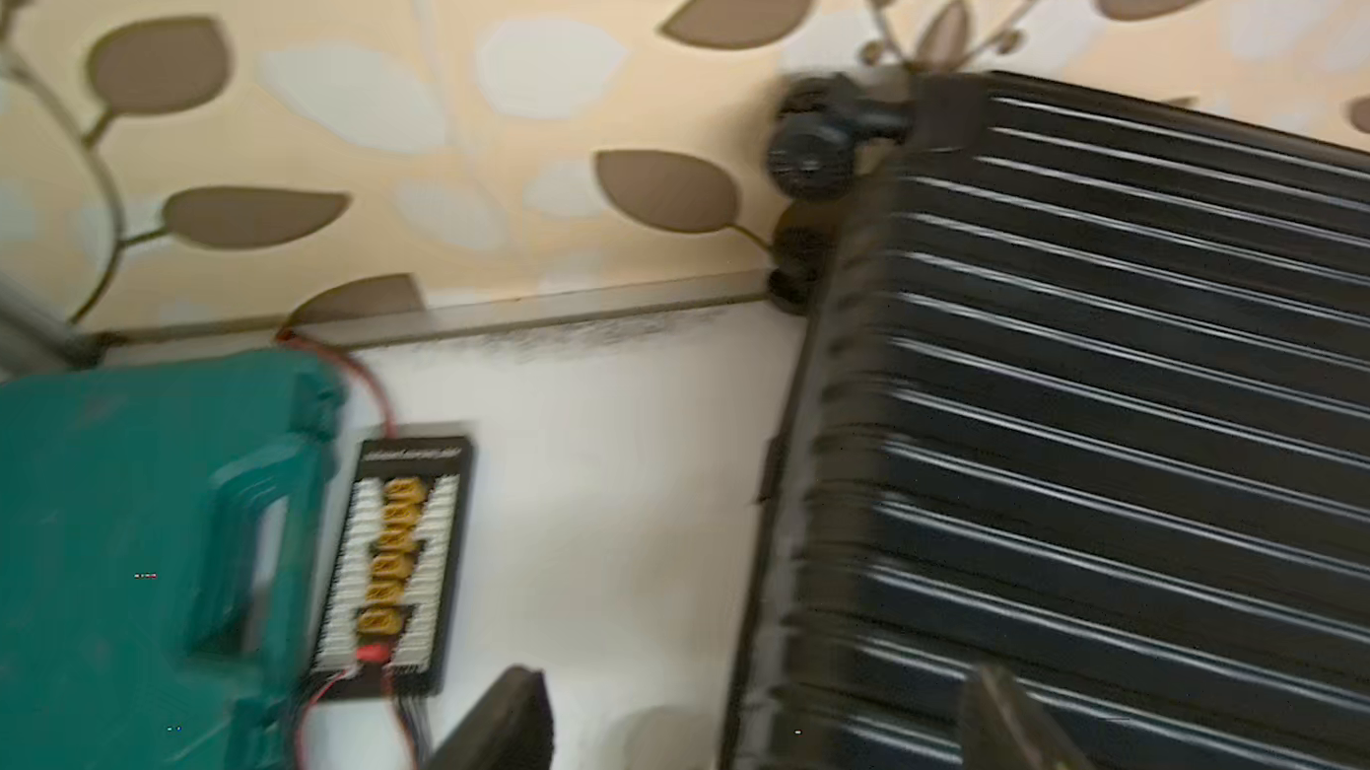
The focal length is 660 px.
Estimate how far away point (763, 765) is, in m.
0.187
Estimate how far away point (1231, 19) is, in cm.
42.2
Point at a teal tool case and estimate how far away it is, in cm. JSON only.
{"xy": [52, 748], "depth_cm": 29.7}
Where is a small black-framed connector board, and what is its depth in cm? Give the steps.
Pixel: (400, 538)
Edge pixels: (337, 551), (456, 568)
Apparent span = sqrt((456 - 337)**2 + (568 - 551)**2) = 120 px
Actual span ~ 6.7 cm
Depth = focal length * actual span / apparent span = 660 * 6.7 / 120 = 36.9 cm
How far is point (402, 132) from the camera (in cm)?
36.9
